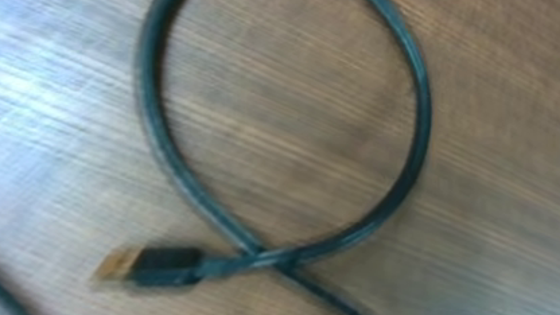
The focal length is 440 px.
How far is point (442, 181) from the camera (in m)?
0.166
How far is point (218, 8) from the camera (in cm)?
14.4
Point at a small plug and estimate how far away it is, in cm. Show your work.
Position in the image: (154, 267)
Endpoints: (149, 248), (149, 286)
Span in pixels = 286 - 248 = 38 px
Actual span ~ 1.2 cm
Depth = focal length * actual span / span in pixels = 440 * 1.2 / 38 = 13.9 cm
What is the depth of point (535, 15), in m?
0.175
